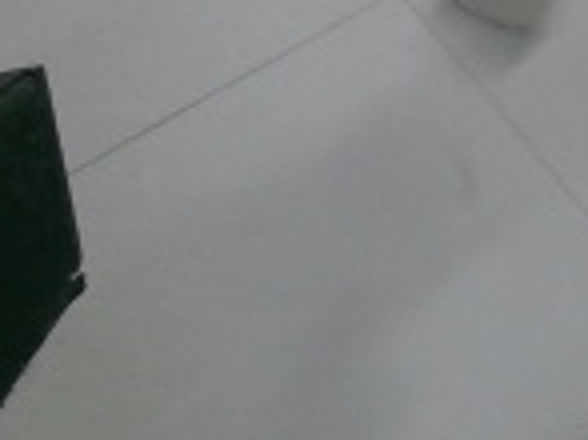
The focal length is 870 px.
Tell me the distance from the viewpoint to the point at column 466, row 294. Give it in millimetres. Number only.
182
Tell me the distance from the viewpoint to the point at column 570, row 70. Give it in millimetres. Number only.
206
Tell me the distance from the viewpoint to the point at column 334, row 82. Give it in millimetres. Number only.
196
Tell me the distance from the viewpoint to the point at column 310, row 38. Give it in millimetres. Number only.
200
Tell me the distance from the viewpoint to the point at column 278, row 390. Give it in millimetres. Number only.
170
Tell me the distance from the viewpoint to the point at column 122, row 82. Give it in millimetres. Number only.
190
